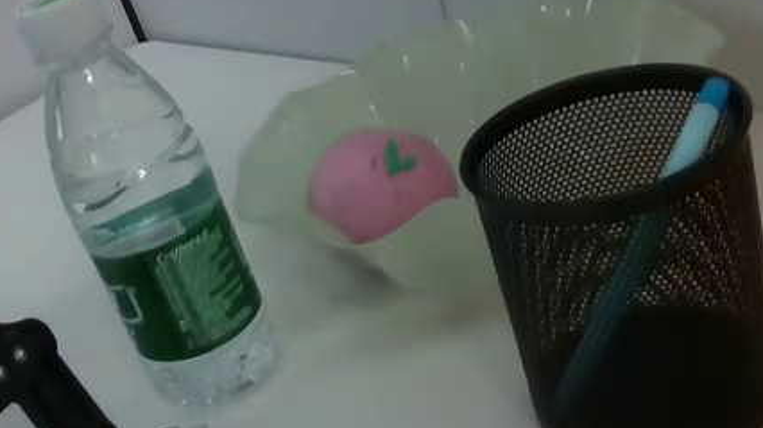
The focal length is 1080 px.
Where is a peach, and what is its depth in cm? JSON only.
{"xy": [369, 181], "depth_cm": 47.4}
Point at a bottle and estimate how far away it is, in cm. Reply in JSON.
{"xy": [156, 256], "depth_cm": 42.2}
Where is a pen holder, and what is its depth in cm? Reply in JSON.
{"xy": [622, 312], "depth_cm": 32.3}
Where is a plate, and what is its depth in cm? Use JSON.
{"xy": [572, 40], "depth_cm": 54.1}
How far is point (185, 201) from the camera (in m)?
0.42
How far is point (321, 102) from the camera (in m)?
0.57
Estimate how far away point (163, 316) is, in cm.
43.6
